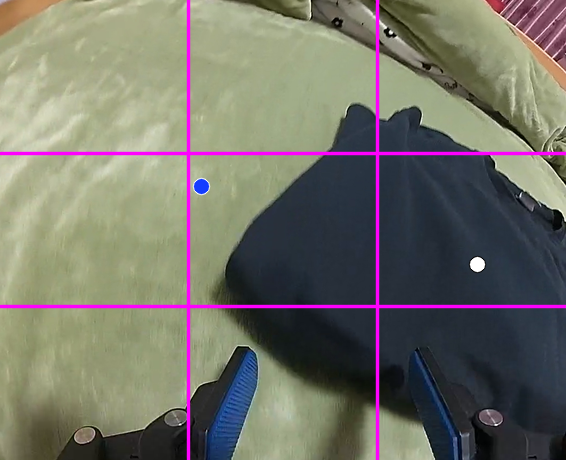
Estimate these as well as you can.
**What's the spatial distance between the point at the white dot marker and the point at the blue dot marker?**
Around 17.4 cm.

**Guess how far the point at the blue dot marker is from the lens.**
Around 19.3 cm.

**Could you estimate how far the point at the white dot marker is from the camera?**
Around 17.4 cm.

